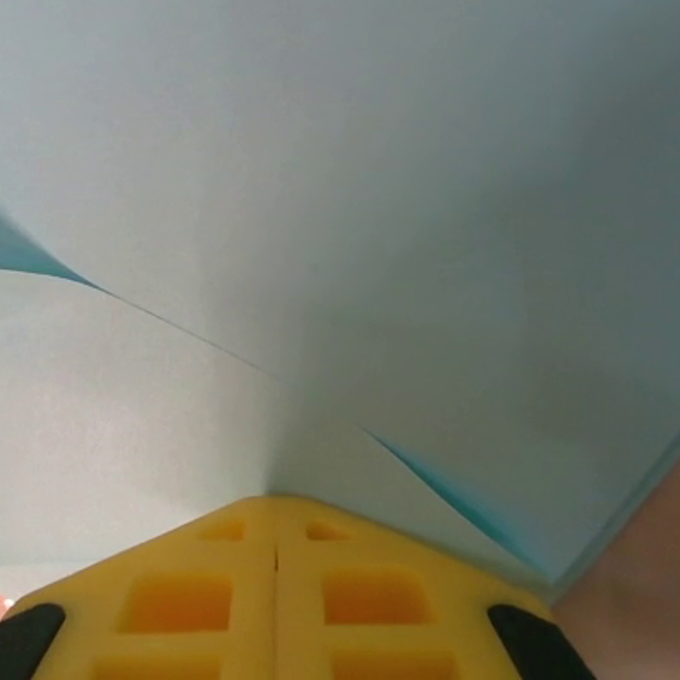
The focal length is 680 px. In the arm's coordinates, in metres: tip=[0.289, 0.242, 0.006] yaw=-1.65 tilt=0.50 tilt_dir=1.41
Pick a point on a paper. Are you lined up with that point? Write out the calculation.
Paper: at (450, 138)
Spot straight below the gripper: (281, 530)
Gap right in the image ≈ 0.019 m
Gap up in the image ≈ 0.057 m
Image right, in the arm's axes = (cos(yaw), sin(yaw)) = (cos(-1.65), sin(-1.65)) = (-0.079, -0.997)
Image up, in the arm's axes = (-sin(yaw), cos(yaw)) = (0.997, -0.079)
Move = gap right × image right + gap up × image up = 0.019 × (-0.079, -0.997) + 0.057 × (0.997, -0.079) = (0.055, -0.023) m
Target = tip + move = (0.289, 0.242) + (0.055, -0.023) = (0.344, 0.219) m
Length of the move = √(0.055² + (-0.023)²) = 0.060 m
Lined up (within 0.02 m)? 0.060 ≥ 0.02, so no
